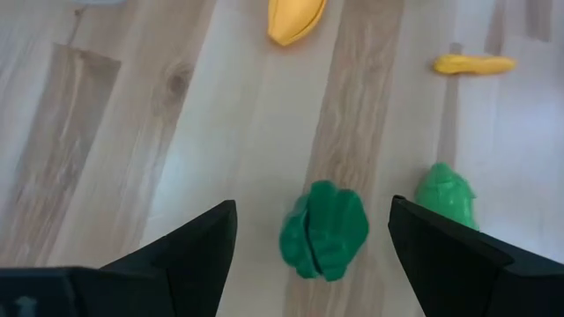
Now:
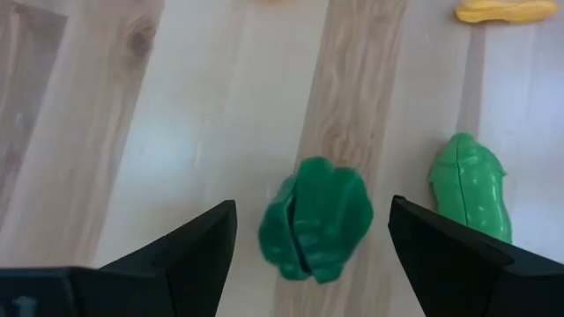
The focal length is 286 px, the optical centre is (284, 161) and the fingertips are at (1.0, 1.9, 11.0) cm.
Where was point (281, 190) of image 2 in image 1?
[296, 206]
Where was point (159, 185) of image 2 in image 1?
[193, 199]
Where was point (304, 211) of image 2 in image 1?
[316, 222]
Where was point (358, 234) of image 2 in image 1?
[357, 242]
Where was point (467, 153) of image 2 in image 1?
[445, 179]
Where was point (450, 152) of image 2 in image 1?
[431, 178]
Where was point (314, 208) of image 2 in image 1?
[323, 220]
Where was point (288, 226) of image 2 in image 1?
[304, 234]
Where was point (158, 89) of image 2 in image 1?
[192, 121]
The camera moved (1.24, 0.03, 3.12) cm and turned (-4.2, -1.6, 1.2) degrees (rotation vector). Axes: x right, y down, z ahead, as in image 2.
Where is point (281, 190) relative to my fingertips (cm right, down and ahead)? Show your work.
In image 1: (296, 206)
Lens distortion: small
Corrected for the turn = (296, 206) rotated by (4.2, 1.6, -1.2) degrees = (305, 184)
Parallax in x = 305 − 281 = 24 px
Pixels from centre = 305 − 284 = 21 px
Depth = (focal length × move right − pixels from centre × move ahead) ÷ parallax = (286 × 1.24 − 21 × 3.12) ÷ 24 = (354.64 − 65.52) ÷ 24 = 289.12 ÷ 24 = 12.0 cm
Right of the camera = (x − centre x) × depth ÷ focal length = (281 − 284) × 12.0 ÷ 286 = -0.1 cm
Down from the camera = (y − centre y) × depth ÷ focal length = (190 − 161) × 12.0 ÷ 286 = 1.2 cm
Offset = (right, down, depth) − fingertips = (-0.1, 1.2, 12.0) − (1.0, 1.9, 11.0) = (-1.1, -0.7, 1.0) cm
Between the fingers? maybe
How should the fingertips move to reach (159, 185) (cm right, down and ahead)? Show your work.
In image 1: (193, 199)
Lens distortion: small
Corrected for the turn = (193, 199) rotated by (4.2, 1.6, -1.2) degrees = (203, 179)
Parallax in x = 203 − 159 = 44 px
Pixels from centre = 203 − 284 = -81 px
Depth = (focal length × move right − pixels from centre × move ahead) ÷ parallax = (286 × 1.24 − (-81) × 3.12) ÷ 44 = (354.64 − (-252.72)) ÷ 44 = 607.36 ÷ 44 = 13.8 cm
Right of the camera = (x − centre x) × depth ÷ focal length = (159 − 284) × 13.8 ÷ 286 = -6.0 cm
Down from the camera = (y − centre y) × depth ÷ focal length = (185 − 161) × 13.8 ÷ 286 = 1.2 cm
Offset = (right, down, depth) − fingertips = (-6.0, 1.2, 13.8) − (1.0, 1.9, 11.0) = (-7.0, -0.7, 2.8) cm
Between the fingers? no
